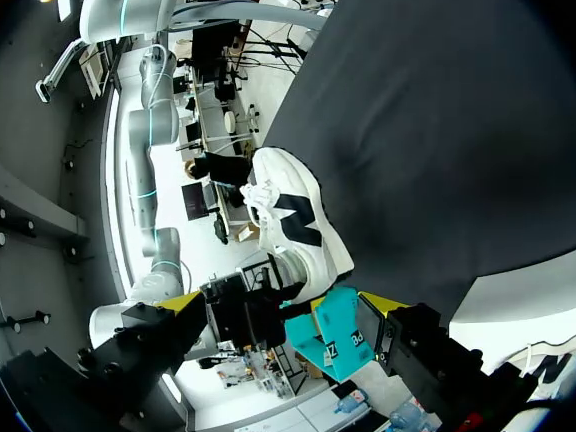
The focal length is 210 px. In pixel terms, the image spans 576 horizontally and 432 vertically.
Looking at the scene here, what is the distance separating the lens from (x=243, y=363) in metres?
2.865

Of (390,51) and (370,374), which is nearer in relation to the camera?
(390,51)

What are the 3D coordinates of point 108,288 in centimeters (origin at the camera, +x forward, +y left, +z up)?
(213.5, 264.0, -107.9)

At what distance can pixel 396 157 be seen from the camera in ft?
1.229

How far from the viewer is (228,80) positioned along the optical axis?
3.160m

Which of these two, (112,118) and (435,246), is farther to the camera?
(112,118)

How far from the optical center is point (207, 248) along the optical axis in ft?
10.504

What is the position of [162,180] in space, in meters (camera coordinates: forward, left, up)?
(3.177, 2.179, 0.621)

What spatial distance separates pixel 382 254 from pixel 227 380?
12.226ft

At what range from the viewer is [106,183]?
242.1cm

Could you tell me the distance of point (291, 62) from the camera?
64.41 inches

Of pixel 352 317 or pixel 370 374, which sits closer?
pixel 352 317

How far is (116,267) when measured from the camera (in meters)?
2.244

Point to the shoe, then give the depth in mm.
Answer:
(293, 216), 348 mm

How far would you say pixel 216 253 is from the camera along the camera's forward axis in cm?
323.2

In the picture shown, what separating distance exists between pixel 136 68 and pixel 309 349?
586.5 centimetres

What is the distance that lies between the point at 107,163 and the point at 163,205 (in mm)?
1320

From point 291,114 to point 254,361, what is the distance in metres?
3.626
